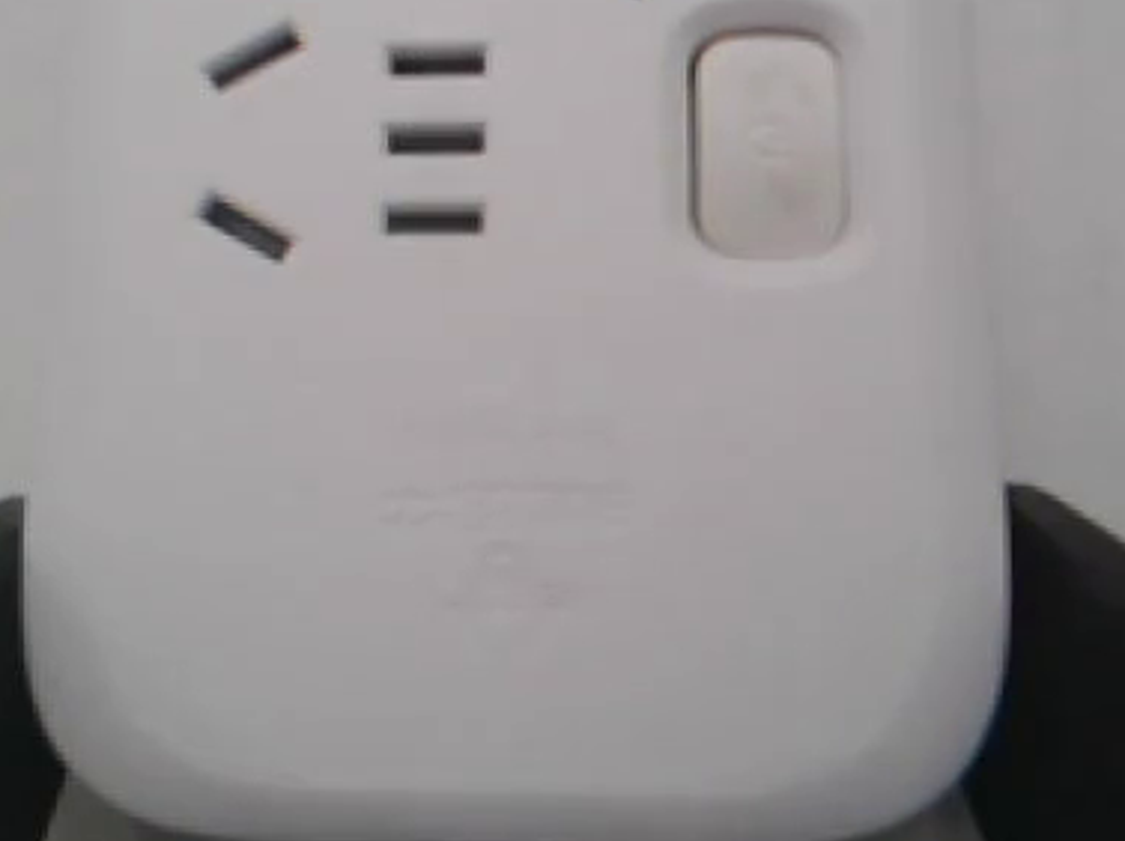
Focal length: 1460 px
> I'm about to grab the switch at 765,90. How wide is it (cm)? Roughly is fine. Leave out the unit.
1
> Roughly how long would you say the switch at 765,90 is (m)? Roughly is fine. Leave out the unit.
0.02
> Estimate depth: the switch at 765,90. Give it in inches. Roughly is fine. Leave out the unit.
4
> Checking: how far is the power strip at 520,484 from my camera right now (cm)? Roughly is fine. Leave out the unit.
10
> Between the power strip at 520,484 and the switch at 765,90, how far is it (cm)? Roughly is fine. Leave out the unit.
3
